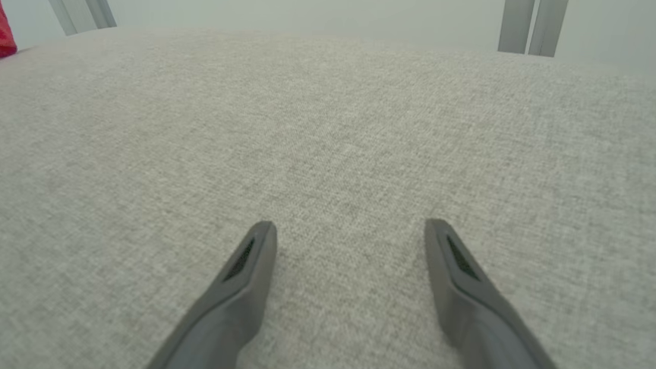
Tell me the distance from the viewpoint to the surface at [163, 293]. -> 10.4 cm.
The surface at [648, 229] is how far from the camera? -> 10.3 cm.
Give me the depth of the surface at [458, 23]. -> 55.7 cm.
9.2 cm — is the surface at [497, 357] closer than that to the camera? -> Yes.
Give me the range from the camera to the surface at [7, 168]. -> 17.3 cm.
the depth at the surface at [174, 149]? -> 16.5 cm.
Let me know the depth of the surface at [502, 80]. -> 19.2 cm.
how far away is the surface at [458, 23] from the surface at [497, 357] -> 58.2 cm.
